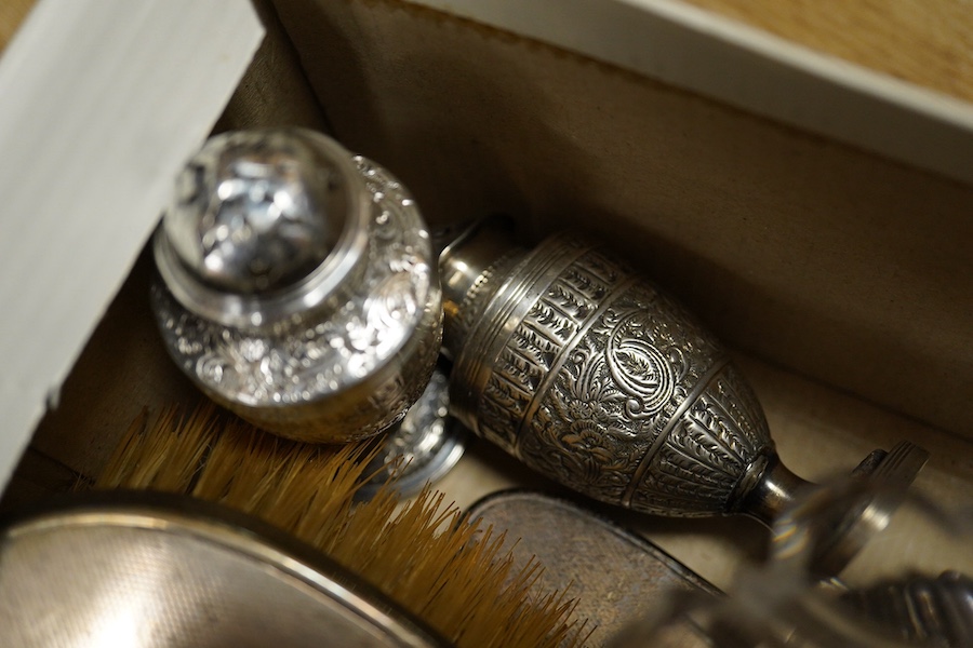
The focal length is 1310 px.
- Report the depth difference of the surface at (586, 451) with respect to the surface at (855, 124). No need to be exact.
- 37 millimetres
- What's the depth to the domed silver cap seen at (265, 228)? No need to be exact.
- 197 millimetres
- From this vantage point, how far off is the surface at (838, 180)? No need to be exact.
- 218 millimetres
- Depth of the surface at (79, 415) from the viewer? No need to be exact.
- 233 millimetres
